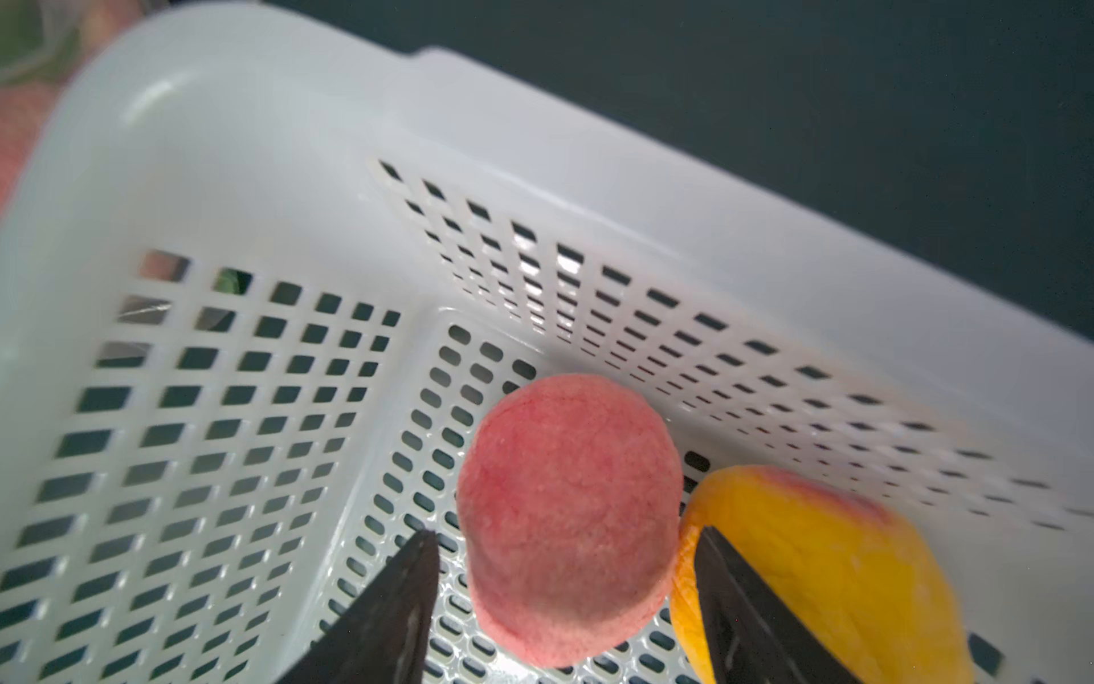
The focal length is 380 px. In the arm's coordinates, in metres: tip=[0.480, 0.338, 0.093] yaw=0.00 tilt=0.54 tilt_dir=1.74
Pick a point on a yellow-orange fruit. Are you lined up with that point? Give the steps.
Yellow-orange fruit: pixel (829, 562)
Where the gripper would land: (562, 553)
Gap right in the picture ~ 0.062 m
Gap up in the picture ~ 0.002 m
Picture right, in the arm's axes = (cos(yaw), sin(yaw)) = (cos(0.00), sin(0.00)) = (1.000, 0.000)
Picture up, in the arm's axes = (-sin(yaw), cos(yaw)) = (0.000, 1.000)
Move = gap right * picture right + gap up * picture up = 0.062 * (1.000, 0.000) + 0.002 * (0.000, 1.000) = (0.062, 0.002) m
Target = tip + move = (0.480, 0.338) + (0.062, 0.002) = (0.542, 0.340) m
Distance to move = sqrt(0.062**2 + 0.002**2) = 0.062 m
Lined up (within 0.02 m)? 0.062 >= 0.02, so no
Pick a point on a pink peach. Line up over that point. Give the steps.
Pink peach: pixel (568, 520)
Where the gripper would land: (562, 553)
Gap right in the picture ~ 0.002 m
Gap up in the picture ~ 0.010 m
Picture right, in the arm's axes = (cos(yaw), sin(yaw)) = (cos(0.00), sin(0.00)) = (1.000, 0.000)
Picture up, in the arm's axes = (-sin(yaw), cos(yaw)) = (0.000, 1.000)
Move = gap right * picture right + gap up * picture up = 0.002 * (1.000, 0.000) + 0.010 * (0.000, 1.000) = (0.002, 0.010) m
Target = tip + move = (0.480, 0.338) + (0.002, 0.010) = (0.482, 0.348) m
Distance to move = sqrt(0.002**2 + 0.010**2) = 0.010 m
Already lined up (within 0.02 m)? 0.010 < 0.02, so yes
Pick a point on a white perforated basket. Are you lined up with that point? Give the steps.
White perforated basket: pixel (236, 148)
Where the gripper would land: (562, 553)
Gap right in the picture ~ -0.068 m
Gap up in the picture ~ 0.086 m
Picture right, in the arm's axes = (cos(yaw), sin(yaw)) = (cos(0.00), sin(0.00)) = (1.000, 0.000)
Picture up, in the arm's axes = (-sin(yaw), cos(yaw)) = (0.000, 1.000)
Move = gap right * picture right + gap up * picture up = -0.068 * (1.000, 0.000) + 0.086 * (0.000, 1.000) = (-0.068, 0.086) m
Target = tip + move = (0.480, 0.338) + (-0.068, 0.086) = (0.412, 0.424) m
Distance to move = sqrt((-0.068)**2 + 0.086**2) = 0.110 m
Lined up (within 0.02 m)? 0.110 >= 0.02, so no
